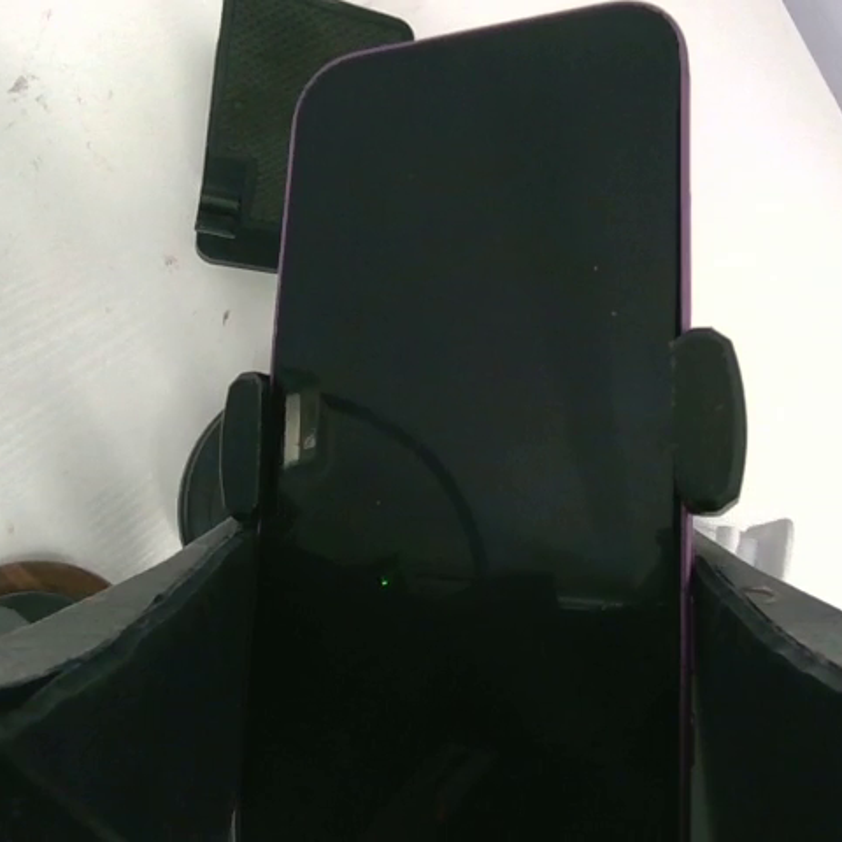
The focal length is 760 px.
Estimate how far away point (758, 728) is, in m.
0.088
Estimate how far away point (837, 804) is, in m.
0.070
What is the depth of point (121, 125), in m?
0.348
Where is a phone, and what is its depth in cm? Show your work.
Pixel: (469, 641)
Opposite edges: (285, 421), (669, 426)
Size in pixels = sqrt((669 - 285)^2 + (426 - 421)^2) = 384 px
Physical size ≈ 6.1 cm
Depth = focal length * physical size / size in pixels = 760 * 6.1 / 384 = 12.1 cm
